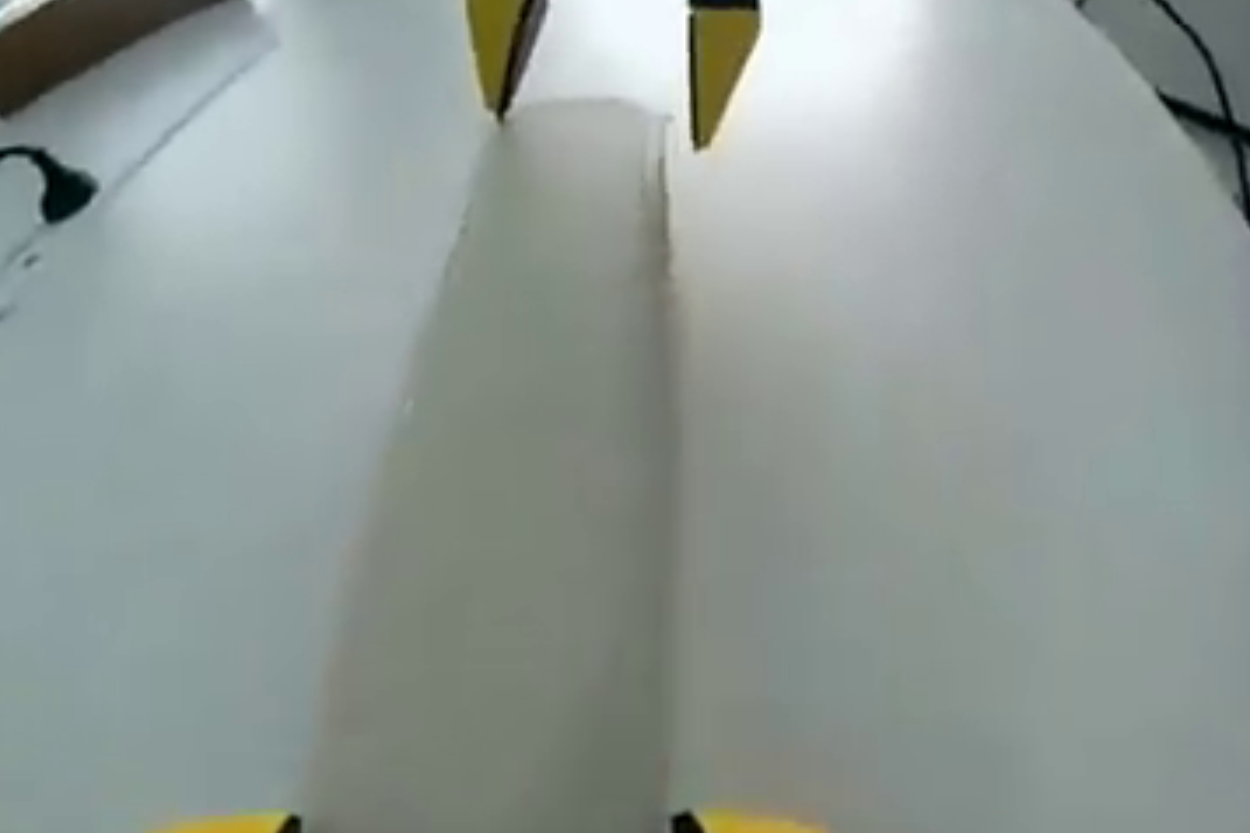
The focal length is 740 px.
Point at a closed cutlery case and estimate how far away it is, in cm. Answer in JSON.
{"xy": [516, 561], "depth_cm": 12.7}
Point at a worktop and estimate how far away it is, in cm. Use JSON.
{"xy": [1034, 509], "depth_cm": 14.6}
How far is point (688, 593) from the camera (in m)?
0.154
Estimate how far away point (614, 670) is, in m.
0.116
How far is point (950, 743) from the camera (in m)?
0.122
